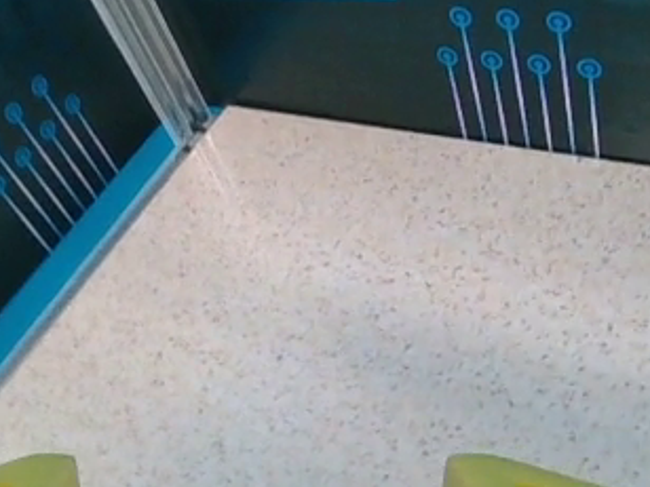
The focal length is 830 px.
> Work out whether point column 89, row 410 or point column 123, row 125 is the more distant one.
point column 123, row 125
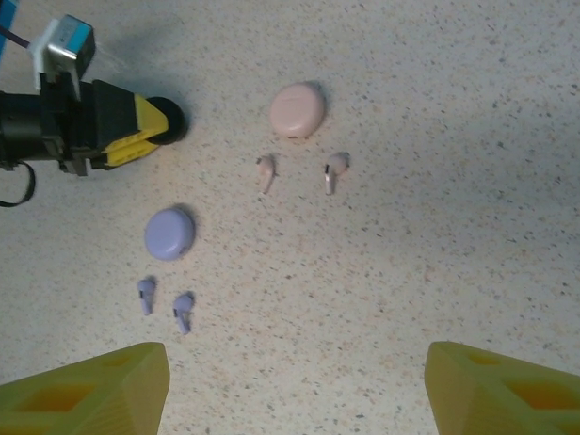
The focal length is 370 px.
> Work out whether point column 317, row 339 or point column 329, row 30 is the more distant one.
point column 329, row 30
